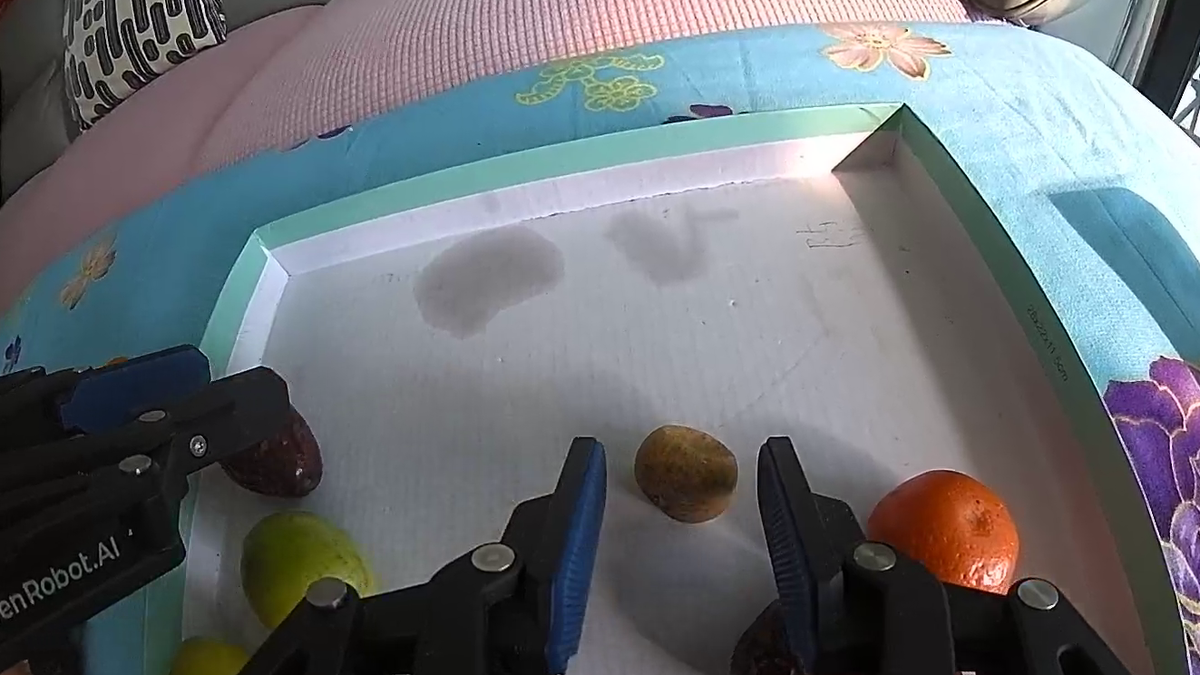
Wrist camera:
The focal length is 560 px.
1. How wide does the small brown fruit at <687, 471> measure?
2.6 cm
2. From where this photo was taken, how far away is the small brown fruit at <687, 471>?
13.1 cm
